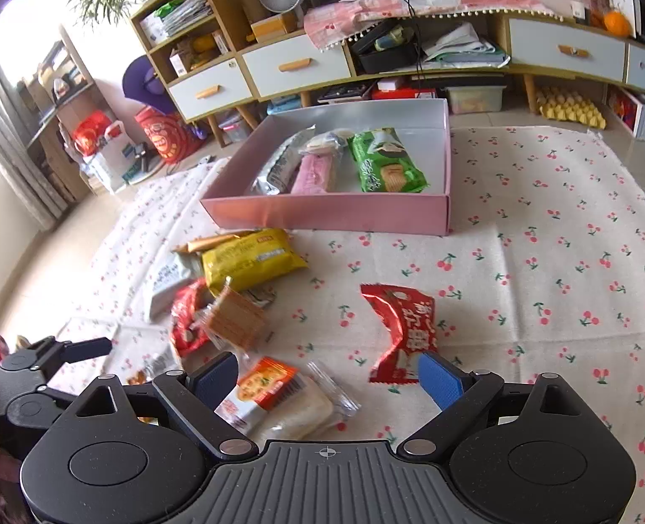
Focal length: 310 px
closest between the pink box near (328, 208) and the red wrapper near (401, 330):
red wrapper
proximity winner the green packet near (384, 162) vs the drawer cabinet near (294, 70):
green packet
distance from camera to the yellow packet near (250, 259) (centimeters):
25.9
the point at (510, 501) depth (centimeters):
3.4
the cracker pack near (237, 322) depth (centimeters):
22.5
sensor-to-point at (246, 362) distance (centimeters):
22.9
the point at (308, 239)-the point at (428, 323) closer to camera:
point at (428, 323)
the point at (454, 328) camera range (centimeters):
20.2
